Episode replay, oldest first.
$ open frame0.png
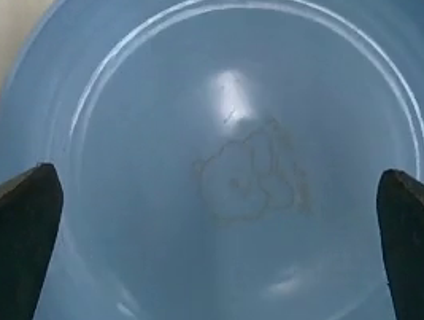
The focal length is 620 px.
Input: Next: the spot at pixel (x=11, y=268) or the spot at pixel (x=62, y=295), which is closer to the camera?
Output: spot at pixel (x=11, y=268)
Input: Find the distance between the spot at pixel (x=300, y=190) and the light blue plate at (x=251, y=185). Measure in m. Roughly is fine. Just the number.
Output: 0.02
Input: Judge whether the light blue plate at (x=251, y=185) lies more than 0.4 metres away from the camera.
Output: no
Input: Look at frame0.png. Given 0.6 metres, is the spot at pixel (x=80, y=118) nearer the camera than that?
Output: yes
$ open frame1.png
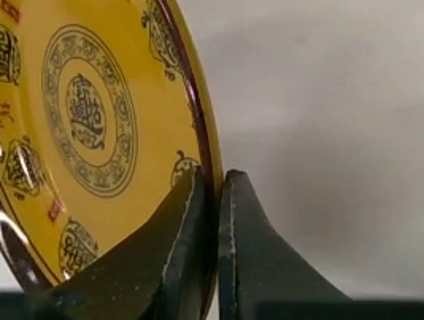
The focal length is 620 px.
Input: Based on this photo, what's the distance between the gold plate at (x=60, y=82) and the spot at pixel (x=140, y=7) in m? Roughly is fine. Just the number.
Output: 0.05
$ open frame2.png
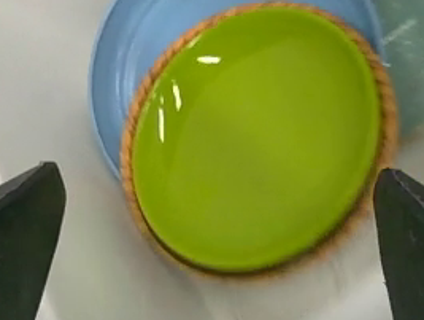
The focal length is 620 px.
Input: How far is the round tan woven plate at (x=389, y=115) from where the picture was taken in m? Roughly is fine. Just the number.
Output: 0.33
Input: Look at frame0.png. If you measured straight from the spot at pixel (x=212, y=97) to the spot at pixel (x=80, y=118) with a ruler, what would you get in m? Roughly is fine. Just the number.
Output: 0.06
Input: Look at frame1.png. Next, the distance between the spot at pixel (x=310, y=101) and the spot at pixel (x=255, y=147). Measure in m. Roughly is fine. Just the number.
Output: 0.03
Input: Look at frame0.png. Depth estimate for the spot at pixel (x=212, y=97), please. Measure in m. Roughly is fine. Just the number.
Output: 0.28
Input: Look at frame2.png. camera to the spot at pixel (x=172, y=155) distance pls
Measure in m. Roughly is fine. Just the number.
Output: 0.37
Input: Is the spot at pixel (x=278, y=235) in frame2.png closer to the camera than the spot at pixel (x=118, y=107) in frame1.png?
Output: no
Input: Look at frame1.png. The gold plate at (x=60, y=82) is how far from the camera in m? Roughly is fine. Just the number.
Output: 0.20
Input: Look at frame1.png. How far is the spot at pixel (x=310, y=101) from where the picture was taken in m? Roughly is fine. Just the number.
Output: 0.25
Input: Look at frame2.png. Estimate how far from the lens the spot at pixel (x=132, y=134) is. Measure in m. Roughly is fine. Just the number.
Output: 0.38
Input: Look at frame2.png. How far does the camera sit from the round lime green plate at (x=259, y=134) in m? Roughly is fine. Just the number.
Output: 0.35
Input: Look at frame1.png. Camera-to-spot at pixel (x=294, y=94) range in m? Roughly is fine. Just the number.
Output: 0.25
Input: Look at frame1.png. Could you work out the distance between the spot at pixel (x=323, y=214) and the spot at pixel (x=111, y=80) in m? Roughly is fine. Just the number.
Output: 0.10
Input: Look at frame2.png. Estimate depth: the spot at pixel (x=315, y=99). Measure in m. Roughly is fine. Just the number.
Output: 0.34
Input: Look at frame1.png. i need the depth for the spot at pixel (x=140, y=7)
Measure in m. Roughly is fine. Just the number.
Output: 0.16
